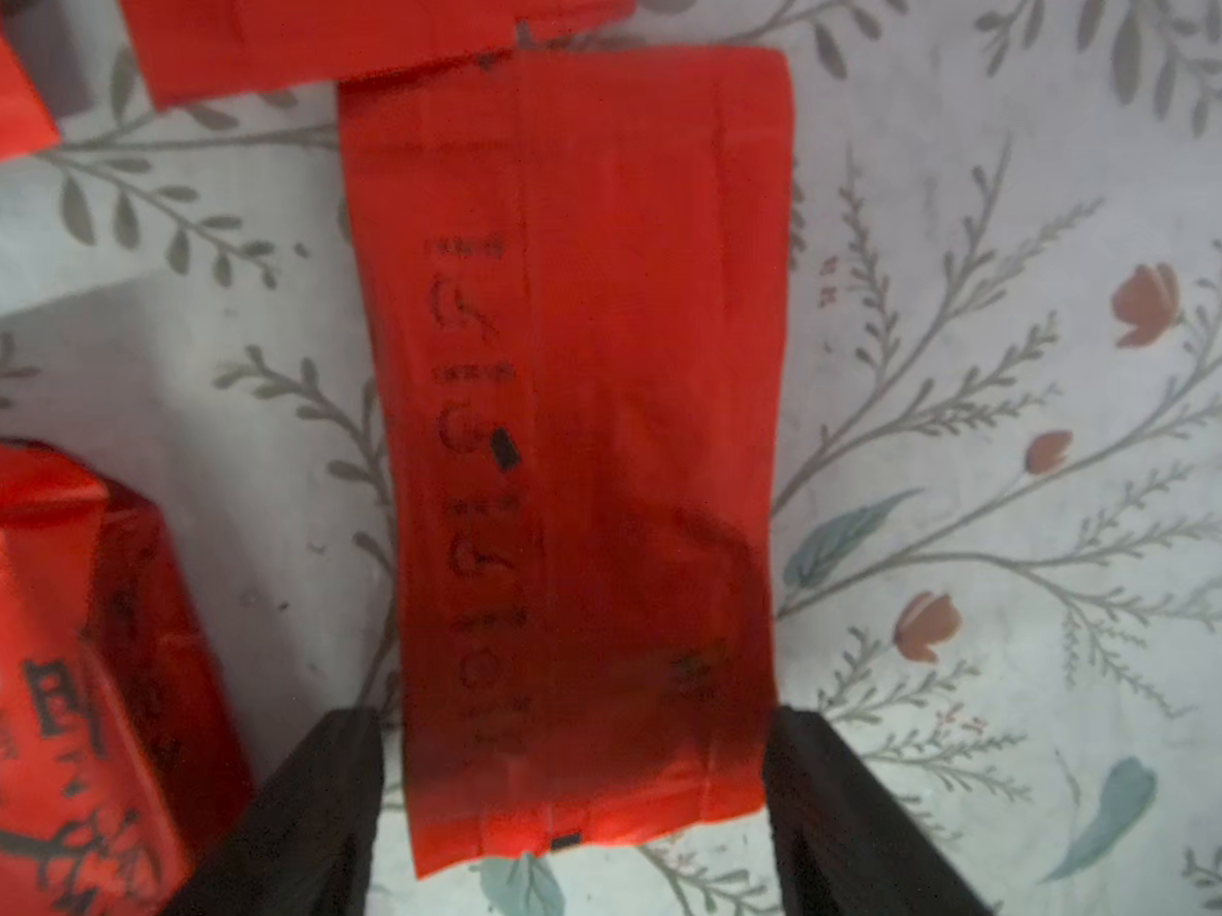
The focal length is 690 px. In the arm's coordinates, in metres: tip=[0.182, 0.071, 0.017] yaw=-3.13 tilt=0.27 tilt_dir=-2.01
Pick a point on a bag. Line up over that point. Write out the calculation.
Bag: at (568, 193)
Spot straight below the gripper: (575, 755)
Gap right in the image ≈ -0.002 m
Gap up in the image ≈ 0.070 m
Image right, in the arm's axes = (cos(yaw), sin(yaw)) = (cos(-3.13), sin(-3.13)) = (-1.000, -0.012)
Image up, in the arm's axes = (-sin(yaw), cos(yaw)) = (0.012, -1.000)
Move = gap right × image right + gap up × image up = -0.002 × (-1.000, -0.012) + 0.070 × (0.012, -1.000) = (0.003, -0.070) m
New position = tip + move = (0.182, 0.071) + (0.003, -0.070) = (0.185, 0.001) m
Distance to move = √(0.003² + (-0.070)²) = 0.070 m
Lined up before the move (within 0.02 m)? 0.070 ≥ 0.02, so no
